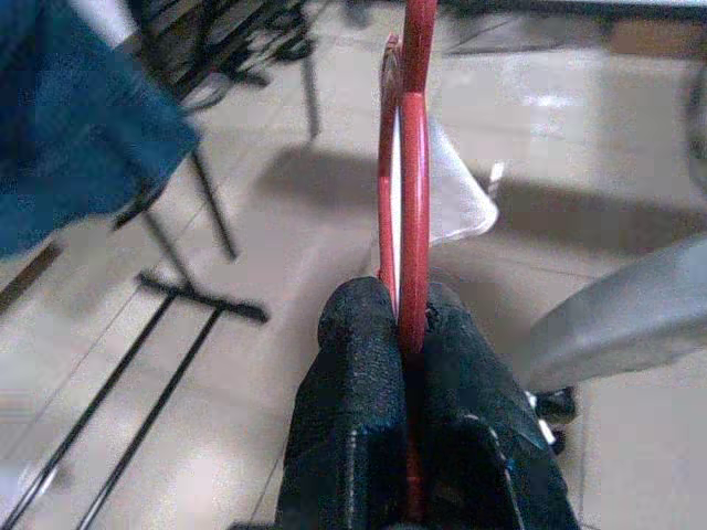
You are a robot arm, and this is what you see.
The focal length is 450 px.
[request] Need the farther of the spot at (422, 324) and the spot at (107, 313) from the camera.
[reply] The spot at (107, 313)
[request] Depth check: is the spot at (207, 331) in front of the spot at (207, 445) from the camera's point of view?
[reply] Nope
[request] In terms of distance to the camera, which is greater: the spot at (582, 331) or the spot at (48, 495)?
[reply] The spot at (48, 495)
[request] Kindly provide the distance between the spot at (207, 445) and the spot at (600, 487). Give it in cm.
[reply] 76 centimetres
